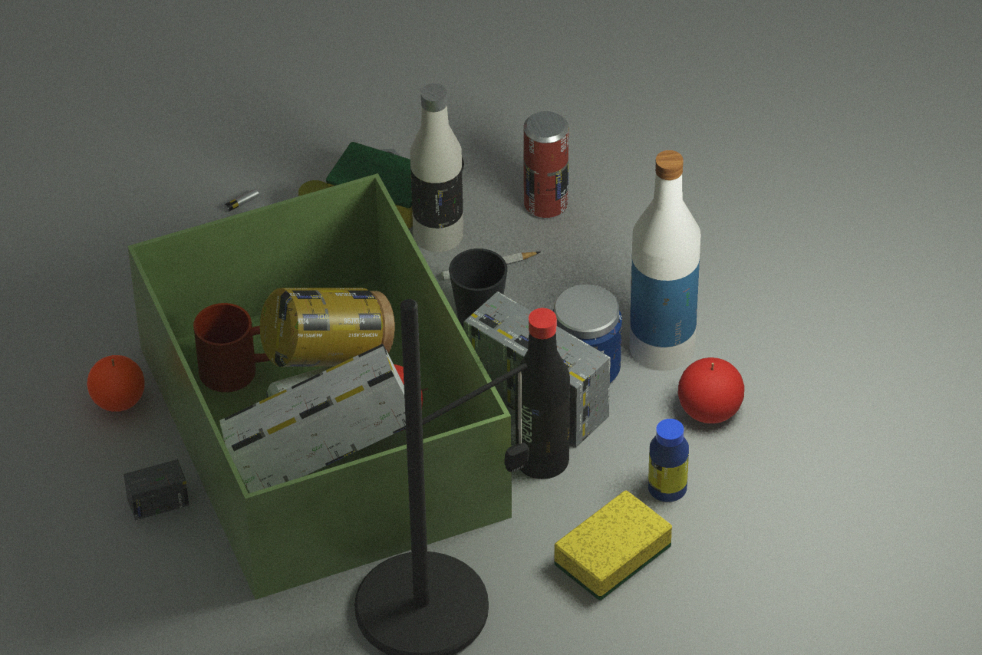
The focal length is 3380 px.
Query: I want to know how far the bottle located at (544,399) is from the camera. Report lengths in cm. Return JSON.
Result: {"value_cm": 367}
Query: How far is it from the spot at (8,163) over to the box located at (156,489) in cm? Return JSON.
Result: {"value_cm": 60}
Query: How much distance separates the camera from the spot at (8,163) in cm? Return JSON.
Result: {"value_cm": 412}
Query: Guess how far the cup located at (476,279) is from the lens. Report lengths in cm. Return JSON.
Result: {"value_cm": 391}
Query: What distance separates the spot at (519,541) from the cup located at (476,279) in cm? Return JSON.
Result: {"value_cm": 36}
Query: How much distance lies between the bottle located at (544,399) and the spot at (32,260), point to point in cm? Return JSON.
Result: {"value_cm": 71}
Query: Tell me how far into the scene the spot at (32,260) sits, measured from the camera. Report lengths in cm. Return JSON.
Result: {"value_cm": 401}
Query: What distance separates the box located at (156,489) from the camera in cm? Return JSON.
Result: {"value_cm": 371}
